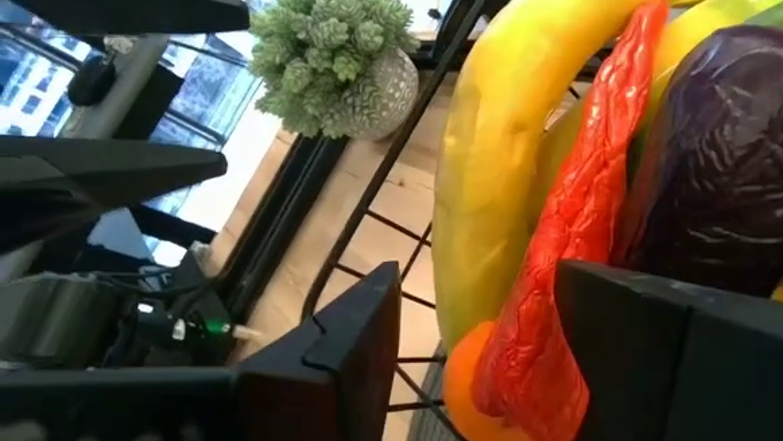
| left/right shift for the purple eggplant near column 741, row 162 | 4.9 centimeters right |
